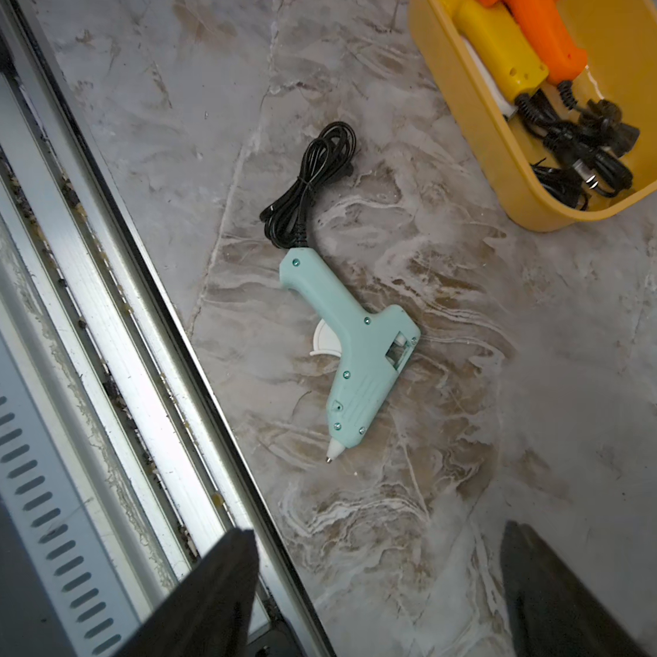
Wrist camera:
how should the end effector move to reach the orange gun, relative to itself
right 11.0 cm, up 15.2 cm, forward 28.3 cm

